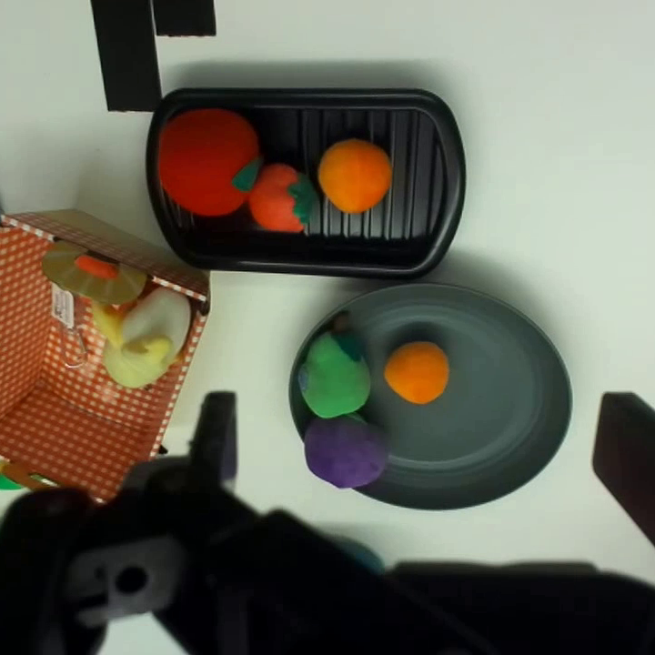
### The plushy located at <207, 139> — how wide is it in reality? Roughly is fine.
Side to side, the width of the plushy located at <207, 139> is about 0.08 m.

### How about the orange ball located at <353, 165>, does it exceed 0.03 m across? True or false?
true

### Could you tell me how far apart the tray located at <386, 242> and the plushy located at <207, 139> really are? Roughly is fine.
From the tray located at <386, 242> to the plushy located at <207, 139> it is 0.18 m.

